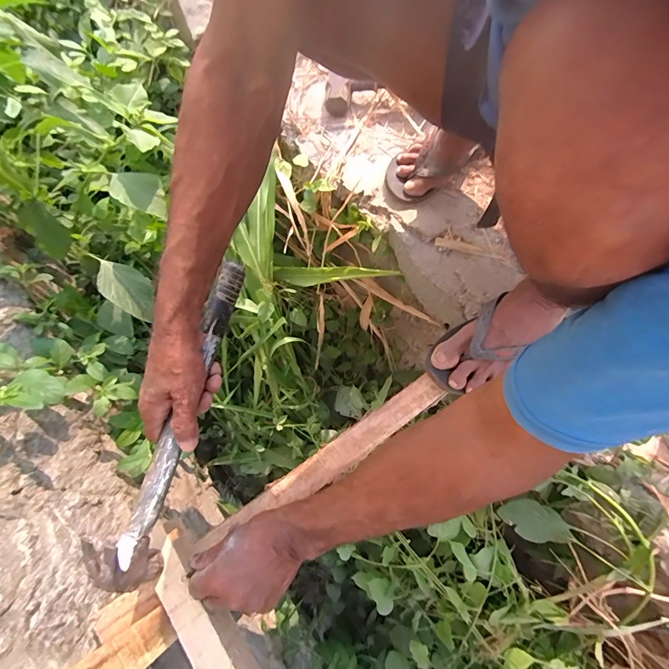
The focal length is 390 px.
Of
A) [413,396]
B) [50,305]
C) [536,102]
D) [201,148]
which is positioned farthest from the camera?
[50,305]

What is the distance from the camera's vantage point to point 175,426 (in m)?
0.389

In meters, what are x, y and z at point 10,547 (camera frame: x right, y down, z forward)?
(-0.370, 0.243, 0.440)

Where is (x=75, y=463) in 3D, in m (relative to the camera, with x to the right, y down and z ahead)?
(-0.401, 0.199, 0.597)

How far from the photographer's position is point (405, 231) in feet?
2.227

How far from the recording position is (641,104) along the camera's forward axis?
0.427ft

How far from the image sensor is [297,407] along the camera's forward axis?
36.14 inches

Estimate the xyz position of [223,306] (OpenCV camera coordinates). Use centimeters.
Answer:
(-13.3, -3.4, 46.0)

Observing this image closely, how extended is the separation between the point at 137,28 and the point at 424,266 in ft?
2.923

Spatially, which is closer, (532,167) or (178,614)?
(532,167)

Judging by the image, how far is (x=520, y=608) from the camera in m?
0.558

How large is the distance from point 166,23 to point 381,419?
1.047m

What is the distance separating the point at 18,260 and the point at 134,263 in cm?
22.9

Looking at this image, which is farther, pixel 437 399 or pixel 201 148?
pixel 437 399

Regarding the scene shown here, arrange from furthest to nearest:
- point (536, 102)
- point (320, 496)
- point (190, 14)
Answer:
point (190, 14), point (320, 496), point (536, 102)

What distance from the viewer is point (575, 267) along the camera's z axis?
172 mm

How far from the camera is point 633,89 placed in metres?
0.130

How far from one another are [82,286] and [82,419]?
45.3 centimetres

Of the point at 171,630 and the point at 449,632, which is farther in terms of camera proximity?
the point at 449,632

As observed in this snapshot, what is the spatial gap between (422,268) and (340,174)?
0.248 metres

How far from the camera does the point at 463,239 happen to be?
67.0 centimetres

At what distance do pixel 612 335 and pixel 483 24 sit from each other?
0.389 metres

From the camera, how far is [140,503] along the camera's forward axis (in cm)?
37.6
